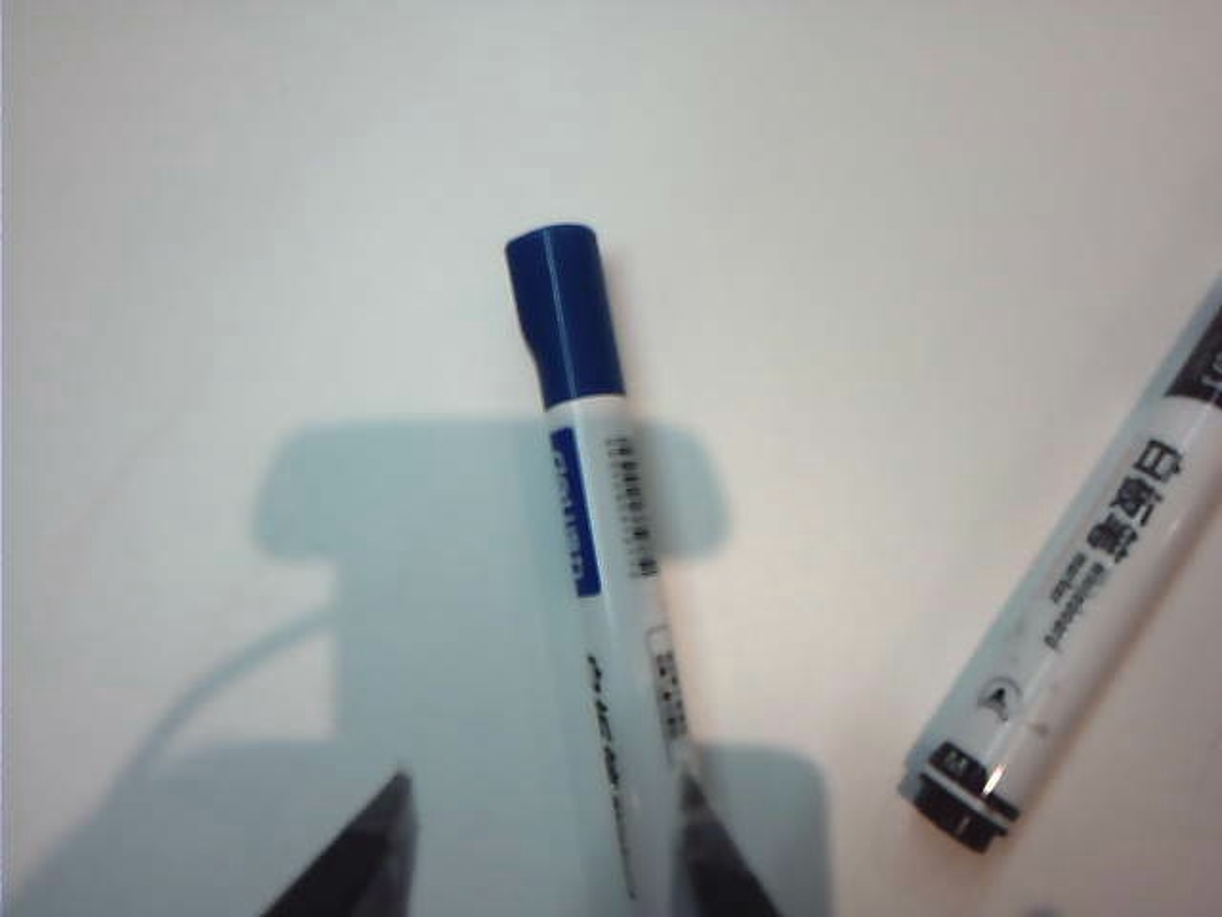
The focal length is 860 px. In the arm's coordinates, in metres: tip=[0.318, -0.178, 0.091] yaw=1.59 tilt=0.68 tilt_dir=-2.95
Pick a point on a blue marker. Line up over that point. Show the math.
Blue marker: pixel (554, 258)
Spot straight below the gripper: (610, 738)
Error right in the picture ≈ -0.010 m
Error up in the picture ≈ 0.080 m
Picture right, in the arm's axes = (cos(yaw), sin(yaw)) = (cos(1.59), sin(1.59)) = (-0.019, 1.000)
Picture up, in the arm's axes = (-sin(yaw), cos(yaw)) = (-1.000, -0.019)
Move = error right × picture right + error up × picture up = -0.010 × (-0.019, 1.000) + 0.080 × (-1.000, -0.019) = (-0.080, -0.012) m
Goal = tip + move = (0.318, -0.178) + (-0.080, -0.012) = (0.238, -0.190) m
Length of the move = √((-0.080)² + (-0.012)²) = 0.081 m
Lined up to begin with (within 0.02 m)? 0.081 ≥ 0.02, so no
